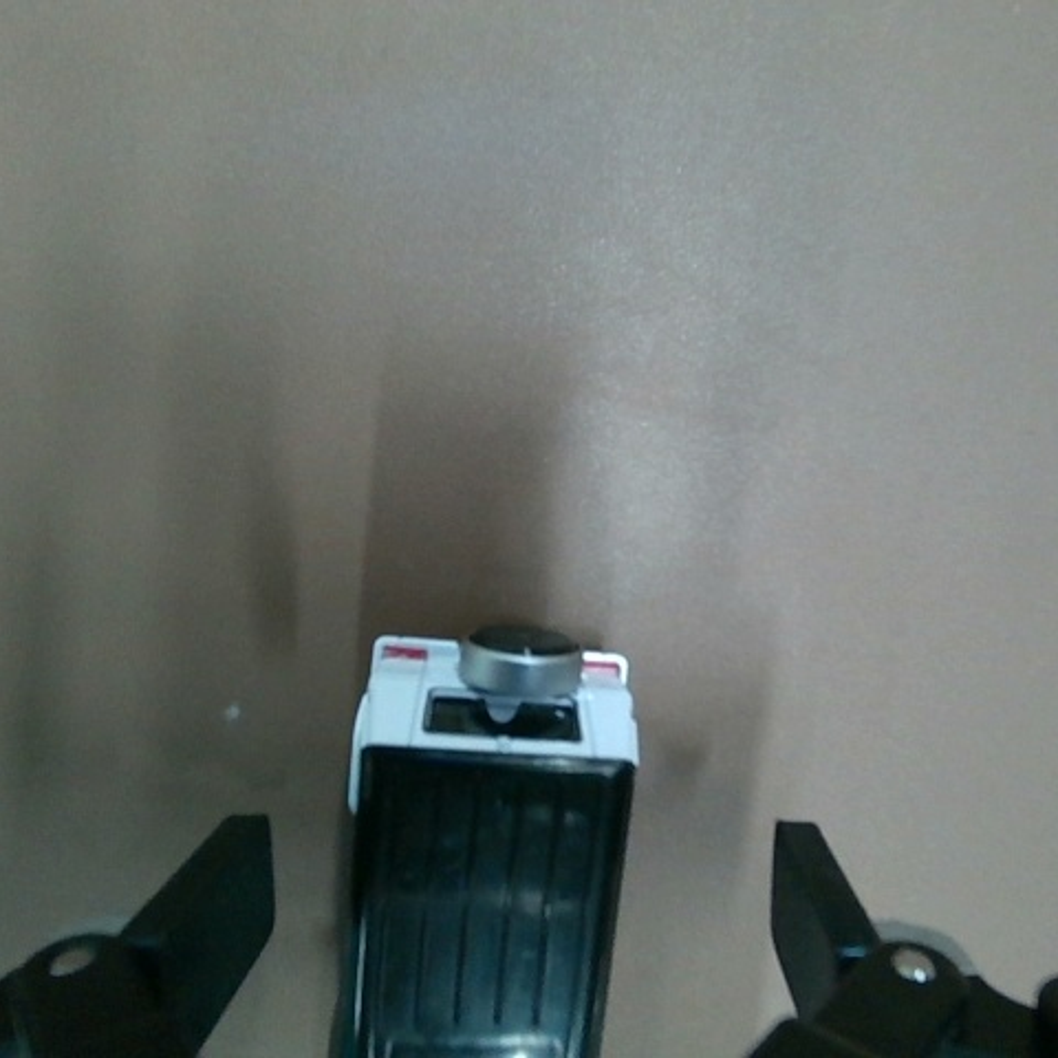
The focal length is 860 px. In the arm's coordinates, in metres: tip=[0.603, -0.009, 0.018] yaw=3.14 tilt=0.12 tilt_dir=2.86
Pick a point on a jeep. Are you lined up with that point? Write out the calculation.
Jeep: at (492, 880)
Where the gripper would land: (531, 842)
Error right in the picture ≈ -0.007 m
Error up in the picture ≈ 0.010 m (measured in the arm's xy plane; from this camera angle, the point appears below the landing spot)
Picture right, in the arm's axes = (cos(yaw), sin(yaw)) = (cos(3.14), sin(3.14)) = (-1.000, 0.002)
Picture up, in the arm's axes = (-sin(yaw), cos(yaw)) = (-0.002, -1.000)
Move = error right · picture right + error up · picture up = -0.007 · (-1.000, 0.002) + 0.010 · (-0.002, -1.000) = (0.007, -0.010) m
Goal = tip + move = (0.603, -0.009) + (0.007, -0.010) = (0.610, -0.019) m
Distance to move = √(0.007² + (-0.010)²) = 0.012 m
Lined up (within 0.02 m)? 0.012 < 0.02, so yes
